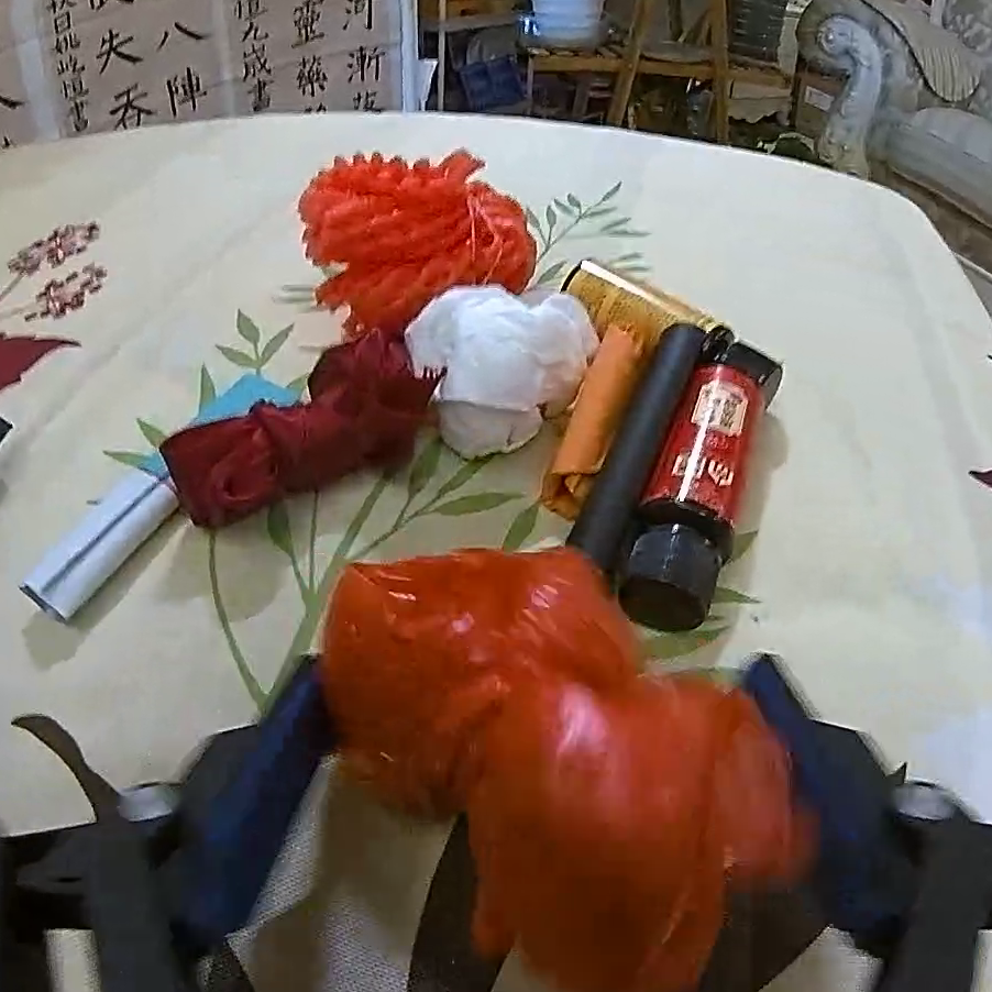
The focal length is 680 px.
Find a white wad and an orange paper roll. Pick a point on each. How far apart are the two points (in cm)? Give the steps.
White wad: at (506, 373), depth ≈ 15.5 cm
Orange paper roll: at (594, 422), depth ≈ 16.3 cm
Offset across the image ≈ 2.3 cm
Depth offset = 16.3 - 15.5 = 0.8 cm
Total distance = sqrt(offset across the image^2 + depth offset^2) = sqrt(2.3^2 + 0.8^2) = 2.4 cm
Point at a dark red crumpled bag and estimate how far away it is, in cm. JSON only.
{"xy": [297, 433], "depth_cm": 15.1}
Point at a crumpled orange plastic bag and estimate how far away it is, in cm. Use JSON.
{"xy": [550, 752], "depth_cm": 8.0}
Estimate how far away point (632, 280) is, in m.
0.20
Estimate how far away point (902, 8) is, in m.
1.25
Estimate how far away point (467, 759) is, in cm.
9.0
